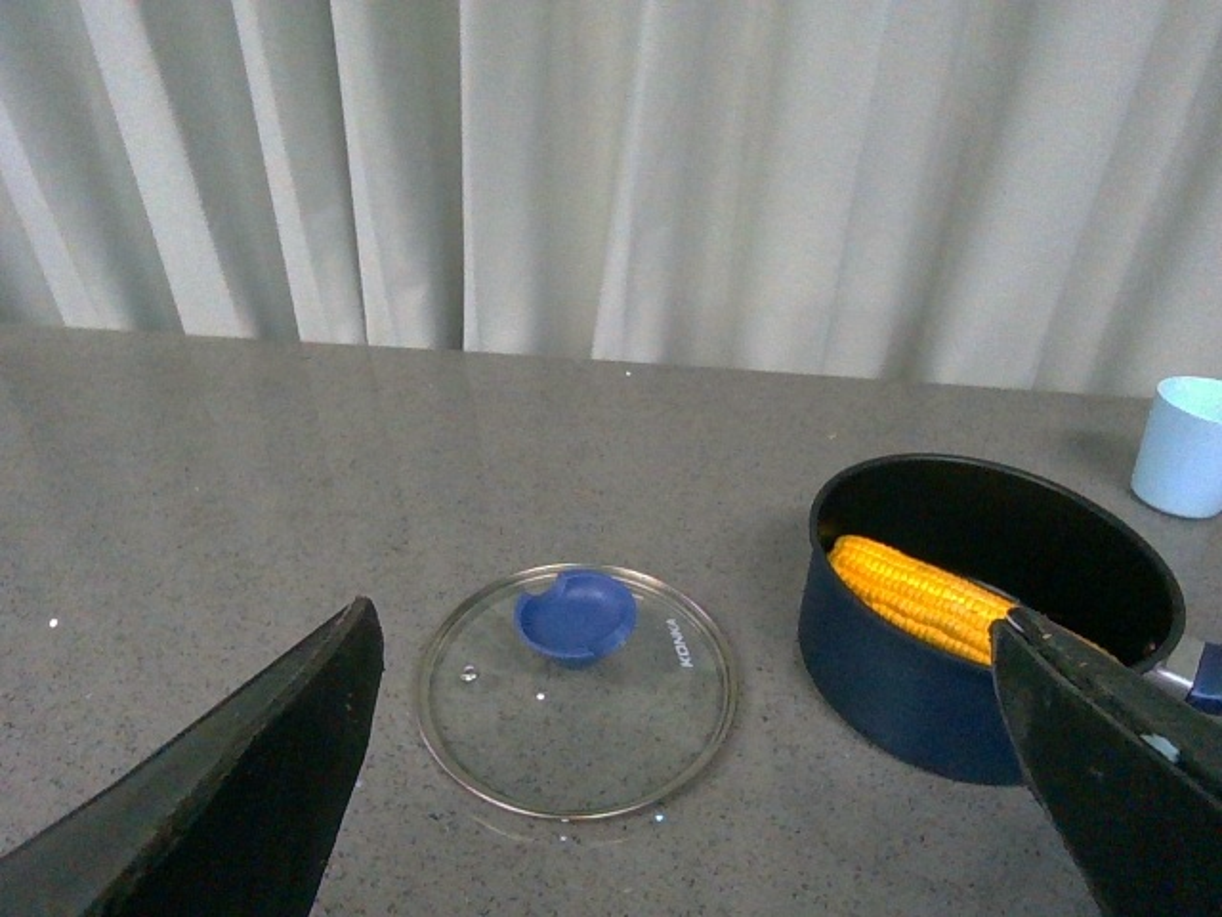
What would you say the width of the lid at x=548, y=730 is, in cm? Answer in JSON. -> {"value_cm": 16.6}
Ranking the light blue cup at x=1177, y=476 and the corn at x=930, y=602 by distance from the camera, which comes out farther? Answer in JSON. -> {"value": "light blue cup"}
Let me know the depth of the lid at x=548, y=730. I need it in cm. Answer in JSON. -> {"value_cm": 37.9}
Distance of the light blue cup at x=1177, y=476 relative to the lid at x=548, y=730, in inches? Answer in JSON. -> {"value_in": 18.9}
